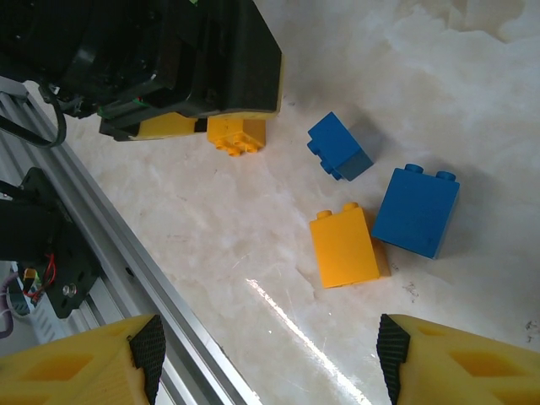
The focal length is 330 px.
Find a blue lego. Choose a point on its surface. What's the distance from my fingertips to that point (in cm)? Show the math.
Where the fingertips would meet: at (272, 331), depth: about 9.3 cm
Blue lego: at (343, 159), depth: about 18.9 cm
Forward = object depth - fingertip depth = 18.9 - 9.3 = 9.6 cm
Right of the fingertips: about 4.1 cm
Down from the fingertips: about -6.2 cm
Total distance = sqrt(forward^2 + right^2 + down^2) = sqrt(9.6^2 + 4.1^2 + (-6.2)^2) = 12.1 cm
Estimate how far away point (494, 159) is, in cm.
17.9
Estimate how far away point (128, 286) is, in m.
0.307
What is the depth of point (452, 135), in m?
0.191
